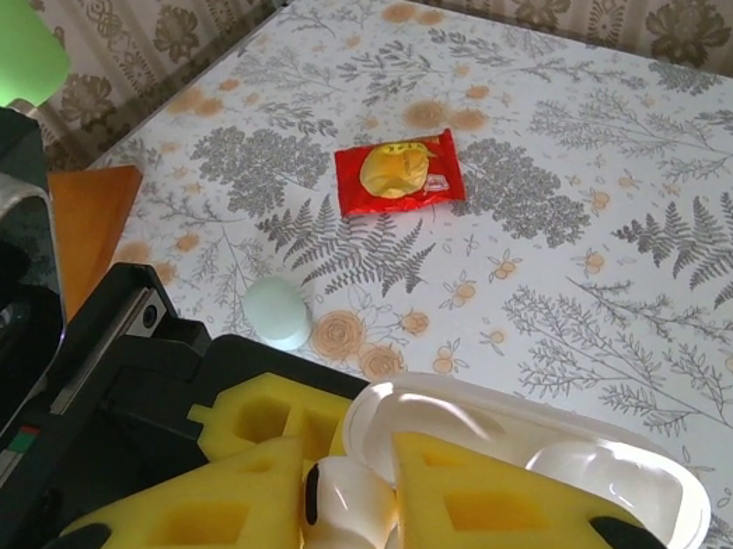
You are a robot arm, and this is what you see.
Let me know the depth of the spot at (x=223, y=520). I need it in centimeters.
Roughly 7.3 centimeters
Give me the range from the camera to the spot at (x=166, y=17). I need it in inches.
Roughly 25.3 inches
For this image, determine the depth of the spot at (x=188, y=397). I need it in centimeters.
Roughly 10.9 centimeters
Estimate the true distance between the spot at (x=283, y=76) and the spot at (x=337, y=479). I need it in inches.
Roughly 22.7 inches
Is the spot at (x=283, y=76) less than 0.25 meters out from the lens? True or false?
False
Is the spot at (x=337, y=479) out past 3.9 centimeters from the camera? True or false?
True
